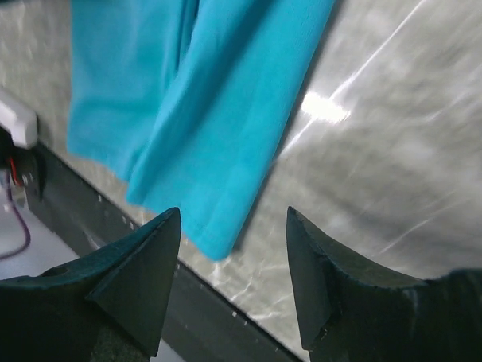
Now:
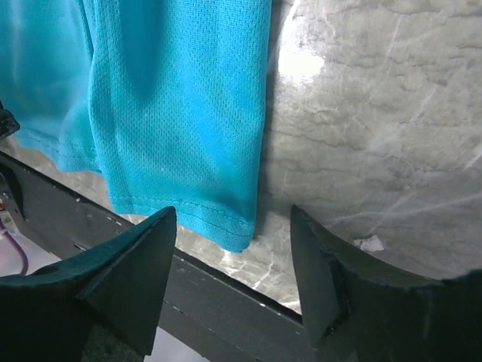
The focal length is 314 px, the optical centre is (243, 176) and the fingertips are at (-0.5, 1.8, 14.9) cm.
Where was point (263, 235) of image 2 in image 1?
[248, 262]
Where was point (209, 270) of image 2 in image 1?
[199, 279]
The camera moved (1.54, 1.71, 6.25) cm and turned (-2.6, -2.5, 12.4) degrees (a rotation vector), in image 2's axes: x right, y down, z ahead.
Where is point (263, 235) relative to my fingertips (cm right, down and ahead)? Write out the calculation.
Match in image 1: (248, 262)
Lens distortion: small
Without the rotation = (248, 262) rotated by (2.6, 2.5, -12.4) degrees = (278, 243)
Parallax in x = 278 - 263 = 15 px
Pixels from centre = 278 - 243 = 35 px
Depth = (focal length * move right - pixels from centre * move ahead) / parallax = (314 * 1.54 - 35 * 6.25) / 15 = (483.56 - 218.75) / 15 = 264.81 / 15 = 17.7 cm
Right of the camera = (x - centre x) * depth / focal length = (263 - 243) * 17.7 / 314 = 1.1 cm
Down from the camera = (y - centre y) * depth / focal length = (235 - 176) * 17.7 / 314 = 3.3 cm
From the fingertips = (right, down, depth) - fingertips = (1.1, 3.3, 17.7) - (-0.5, 1.8, 14.9) = (1.6, 1.5, 2.8) cm
Between the fingers? no
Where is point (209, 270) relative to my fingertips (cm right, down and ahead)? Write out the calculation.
Match in image 1: (199, 279)
Lens distortion: small
Without the rotation = (199, 279) rotated by (2.6, 2.5, -12.4) degrees = (234, 269)
Parallax in x = 234 - 209 = 25 px
Pixels from centre = 234 - 243 = -9 px
Depth = (focal length * move right - pixels from centre * move ahead) / parallax = (314 * 1.54 - (-9) * 6.25) / 25 = (483.56 - (-56.25)) / 25 = 539.81 / 25 = 21.6 cm
Right of the camera = (x - centre x) * depth / focal length = (209 - 243) * 21.6 / 314 = -2.3 cm
Down from the camera = (y - centre y) * depth / focal length = (270 - 176) * 21.6 / 314 = 6.5 cm
From the fingertips = (right, down, depth) - fingertips = (-2.3, 6.5, 21.6) - (-0.5, 1.8, 14.9) = (-1.8, 4.7, 6.7) cm
Between the fingers? no
